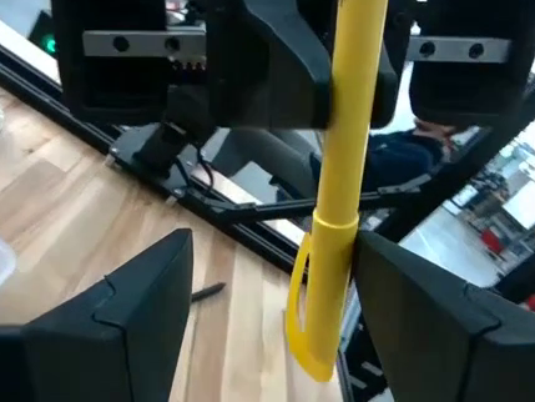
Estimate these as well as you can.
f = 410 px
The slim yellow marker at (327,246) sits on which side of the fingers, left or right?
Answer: Easy: right.
